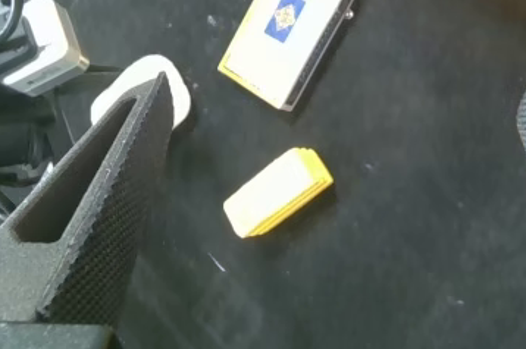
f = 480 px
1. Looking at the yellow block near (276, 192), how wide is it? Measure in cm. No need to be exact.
My estimate is 3 cm.
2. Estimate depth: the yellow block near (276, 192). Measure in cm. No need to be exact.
Estimated at 30 cm.
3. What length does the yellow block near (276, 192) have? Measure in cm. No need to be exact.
I'd say 7 cm.
